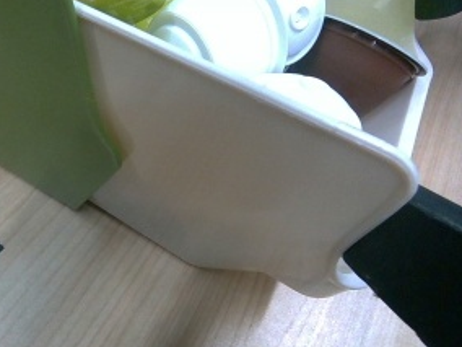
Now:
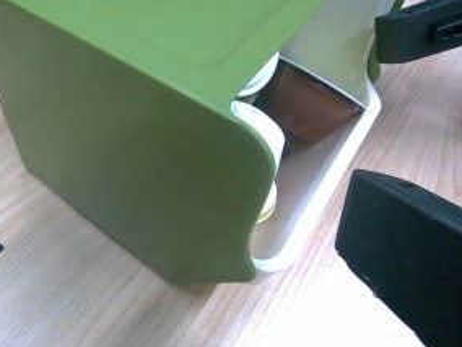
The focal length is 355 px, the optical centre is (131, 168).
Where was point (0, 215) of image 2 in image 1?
out of view
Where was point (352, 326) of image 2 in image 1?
hidden
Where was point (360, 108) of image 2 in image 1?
moved
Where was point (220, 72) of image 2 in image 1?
out of view
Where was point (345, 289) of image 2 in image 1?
hidden
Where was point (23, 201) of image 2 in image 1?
out of view
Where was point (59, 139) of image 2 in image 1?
out of view
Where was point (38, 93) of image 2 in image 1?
out of view
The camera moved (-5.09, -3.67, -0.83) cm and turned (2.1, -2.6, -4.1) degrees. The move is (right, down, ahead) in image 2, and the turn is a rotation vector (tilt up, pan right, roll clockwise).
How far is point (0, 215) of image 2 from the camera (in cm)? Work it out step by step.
In image 1: out of view, so can't triangulate
Depth by eye: about 21.2 cm
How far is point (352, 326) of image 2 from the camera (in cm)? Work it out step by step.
In image 1: hidden, so can't triangulate
Depth by eye: about 17.8 cm
